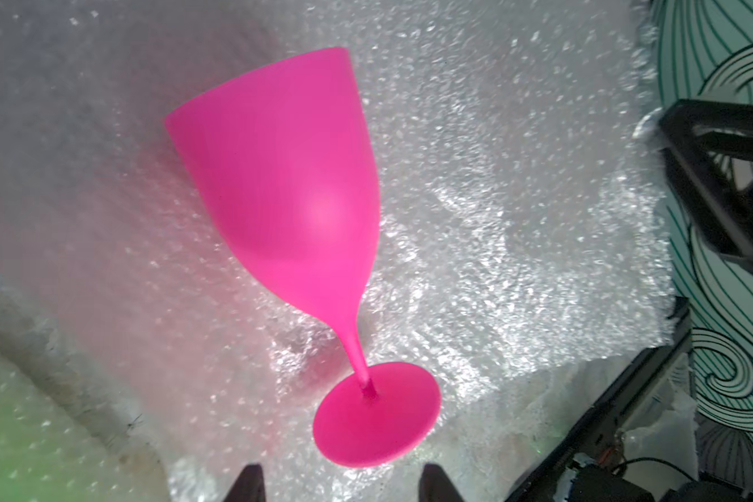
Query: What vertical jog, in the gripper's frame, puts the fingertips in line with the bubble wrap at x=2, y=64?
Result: Go 85 mm up.
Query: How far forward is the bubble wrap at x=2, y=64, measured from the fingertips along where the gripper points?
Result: 114 mm in the pointing direction.
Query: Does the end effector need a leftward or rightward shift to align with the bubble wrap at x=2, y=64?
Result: Left.
